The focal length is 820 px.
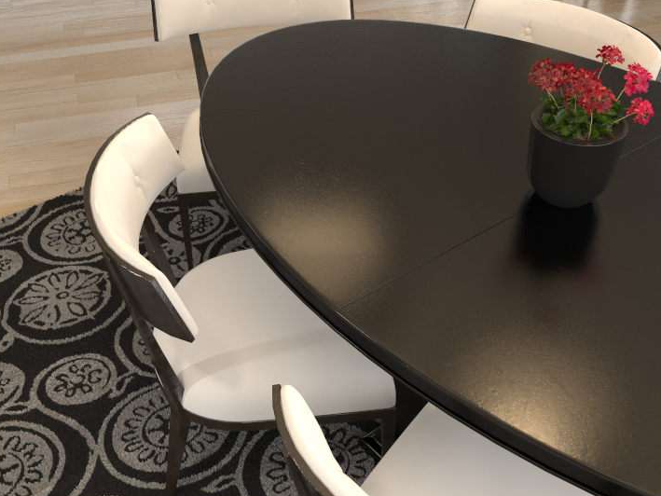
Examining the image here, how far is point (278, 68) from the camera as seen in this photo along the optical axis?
221 cm

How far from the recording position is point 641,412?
1261mm

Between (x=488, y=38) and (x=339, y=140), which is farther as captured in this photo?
(x=488, y=38)

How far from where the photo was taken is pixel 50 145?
11.2ft

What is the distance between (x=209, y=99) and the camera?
2.07 m

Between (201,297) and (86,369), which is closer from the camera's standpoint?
(201,297)

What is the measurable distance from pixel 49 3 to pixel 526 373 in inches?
159

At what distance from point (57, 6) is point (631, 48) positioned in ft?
10.8

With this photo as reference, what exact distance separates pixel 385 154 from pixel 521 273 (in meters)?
0.48

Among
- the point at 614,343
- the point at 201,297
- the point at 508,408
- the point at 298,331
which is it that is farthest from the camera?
the point at 201,297

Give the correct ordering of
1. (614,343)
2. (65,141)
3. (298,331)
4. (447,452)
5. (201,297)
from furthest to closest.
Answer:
(65,141) > (201,297) > (298,331) > (447,452) > (614,343)

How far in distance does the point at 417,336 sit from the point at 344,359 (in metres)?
0.44

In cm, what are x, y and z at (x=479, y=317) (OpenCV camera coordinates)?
(26, 12, 144)

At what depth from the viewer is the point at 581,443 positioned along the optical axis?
1214mm

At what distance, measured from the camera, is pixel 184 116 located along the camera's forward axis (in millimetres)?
3591

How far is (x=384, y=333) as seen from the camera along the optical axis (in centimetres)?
141

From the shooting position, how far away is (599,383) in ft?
4.30

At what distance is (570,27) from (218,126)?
43.9 inches

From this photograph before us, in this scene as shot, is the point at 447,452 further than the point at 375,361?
Yes

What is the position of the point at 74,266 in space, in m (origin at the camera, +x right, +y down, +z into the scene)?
(-0.85, 0.06, 2.75)

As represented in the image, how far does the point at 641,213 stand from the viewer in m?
1.68

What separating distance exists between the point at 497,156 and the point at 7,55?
3021mm

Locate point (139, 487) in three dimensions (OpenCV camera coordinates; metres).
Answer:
(-0.48, 0.61, 2.05)
